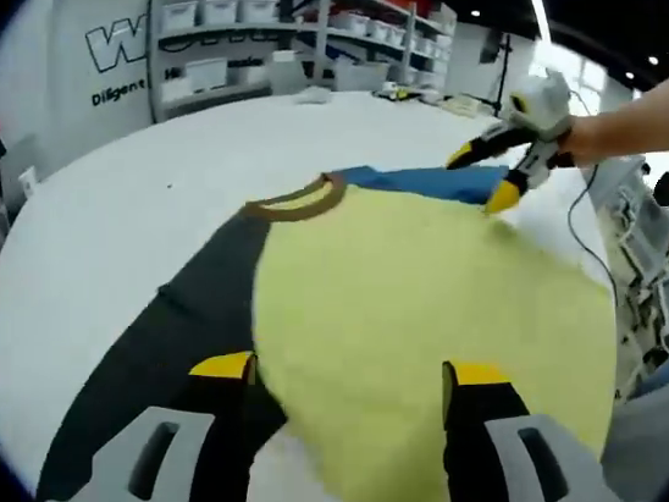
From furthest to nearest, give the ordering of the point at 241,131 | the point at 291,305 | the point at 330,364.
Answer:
the point at 241,131 → the point at 291,305 → the point at 330,364

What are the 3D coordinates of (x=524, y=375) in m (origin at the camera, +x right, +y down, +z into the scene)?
(0.146, 0.099, 0.144)

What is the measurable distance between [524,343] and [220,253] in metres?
0.282

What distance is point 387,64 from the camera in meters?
2.686

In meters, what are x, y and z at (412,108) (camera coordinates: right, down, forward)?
(0.319, -0.600, 0.934)

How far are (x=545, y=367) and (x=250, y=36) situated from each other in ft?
9.991

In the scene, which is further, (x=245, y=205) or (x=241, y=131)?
(x=241, y=131)

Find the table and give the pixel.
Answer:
[112,187]

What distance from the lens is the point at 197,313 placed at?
17.4cm

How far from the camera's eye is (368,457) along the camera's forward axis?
112mm

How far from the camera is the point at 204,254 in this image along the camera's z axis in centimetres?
22.2

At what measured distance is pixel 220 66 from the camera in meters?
1.626

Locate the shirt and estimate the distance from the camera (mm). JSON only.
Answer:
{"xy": [429, 309], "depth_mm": 194}

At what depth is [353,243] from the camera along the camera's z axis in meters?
0.245

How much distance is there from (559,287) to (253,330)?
0.321 metres

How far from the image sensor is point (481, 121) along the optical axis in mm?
1010

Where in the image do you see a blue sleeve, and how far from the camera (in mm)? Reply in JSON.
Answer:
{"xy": [423, 181], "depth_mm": 362}

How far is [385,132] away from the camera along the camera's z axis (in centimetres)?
56.3

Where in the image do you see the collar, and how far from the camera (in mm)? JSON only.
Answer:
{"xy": [297, 199], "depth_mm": 297}

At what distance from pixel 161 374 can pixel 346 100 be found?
104.5 cm

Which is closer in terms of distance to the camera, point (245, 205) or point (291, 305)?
point (291, 305)

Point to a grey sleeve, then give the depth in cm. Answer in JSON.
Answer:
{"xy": [160, 358], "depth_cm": 14.3}
